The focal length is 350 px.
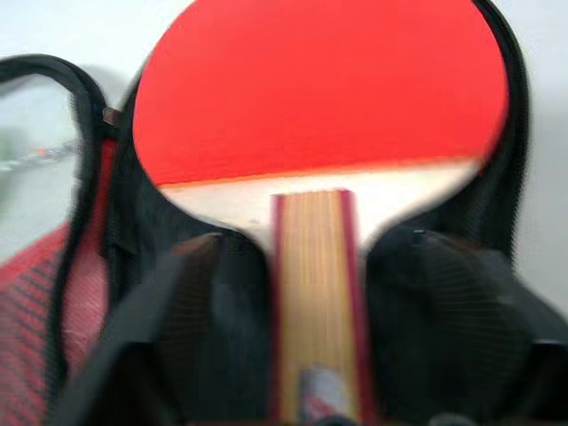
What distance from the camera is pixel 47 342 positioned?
0.145 meters

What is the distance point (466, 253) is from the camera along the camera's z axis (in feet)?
0.272

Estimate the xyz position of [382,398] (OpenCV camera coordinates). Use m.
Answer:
(0.030, 0.054, 0.102)

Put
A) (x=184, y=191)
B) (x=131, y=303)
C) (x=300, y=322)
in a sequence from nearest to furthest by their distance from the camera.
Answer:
1. (x=131, y=303)
2. (x=300, y=322)
3. (x=184, y=191)

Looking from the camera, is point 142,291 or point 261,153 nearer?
point 142,291

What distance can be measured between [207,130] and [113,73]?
3.79 inches

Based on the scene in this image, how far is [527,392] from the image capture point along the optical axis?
6.4 cm

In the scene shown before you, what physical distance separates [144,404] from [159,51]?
0.168 m

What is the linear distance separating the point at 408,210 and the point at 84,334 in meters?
0.136

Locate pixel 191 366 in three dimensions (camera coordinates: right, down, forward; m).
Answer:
(-0.020, 0.035, 0.079)

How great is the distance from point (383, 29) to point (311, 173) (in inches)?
3.01

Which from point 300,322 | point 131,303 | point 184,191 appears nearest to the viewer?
point 131,303

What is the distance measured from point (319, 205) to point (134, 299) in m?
0.073

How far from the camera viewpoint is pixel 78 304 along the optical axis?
149 mm

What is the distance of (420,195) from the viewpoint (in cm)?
12.0

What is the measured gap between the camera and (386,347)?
10.6cm

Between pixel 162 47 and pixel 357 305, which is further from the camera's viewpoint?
pixel 162 47

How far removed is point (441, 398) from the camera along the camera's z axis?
96 mm

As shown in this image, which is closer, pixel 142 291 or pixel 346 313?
pixel 142 291

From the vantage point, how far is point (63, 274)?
15.6 centimetres

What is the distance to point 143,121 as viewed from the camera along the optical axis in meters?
0.164

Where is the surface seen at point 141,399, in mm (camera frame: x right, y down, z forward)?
(-26, 35, 64)
